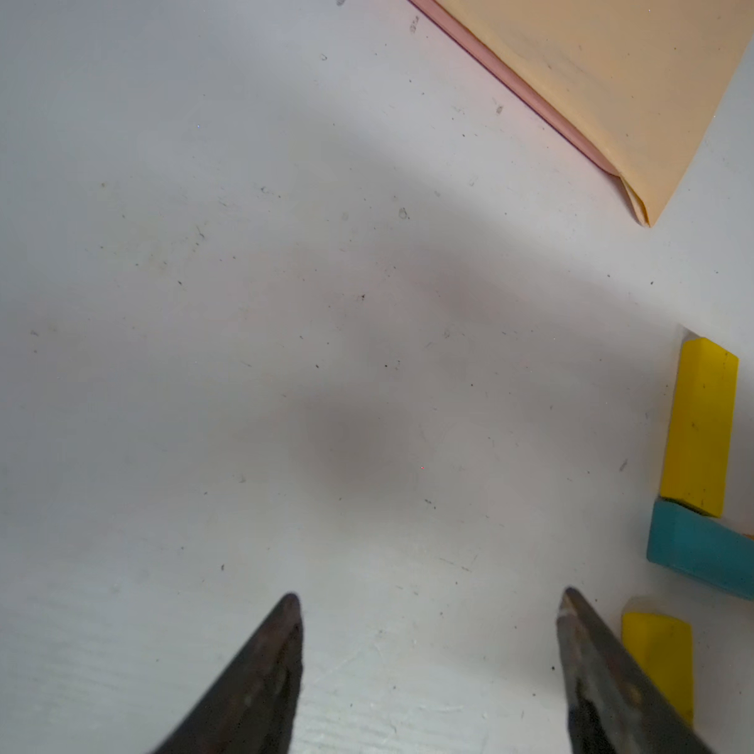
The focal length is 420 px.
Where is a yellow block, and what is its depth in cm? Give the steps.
Location: (703, 404)
Endpoints: (690, 507), (709, 340)
Size in the image = √((709 - 690)² + (507 - 340)²) = 168 px
True size ≈ 9.1 cm
Depth = focal length · true size / size in the image = 420 · 9.1 / 168 = 22.8 cm
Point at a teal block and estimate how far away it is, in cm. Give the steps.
Location: (695, 545)
Endpoints: (694, 578), (716, 522)
Size in the image = √((716 - 694)² + (578 - 522)²) = 60 px
True size ≈ 3.0 cm
Depth = focal length · true size / size in the image = 420 · 3.0 / 60 = 21.0 cm
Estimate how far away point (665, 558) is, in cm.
21.1
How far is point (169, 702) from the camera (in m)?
0.145
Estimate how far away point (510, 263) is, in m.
0.226
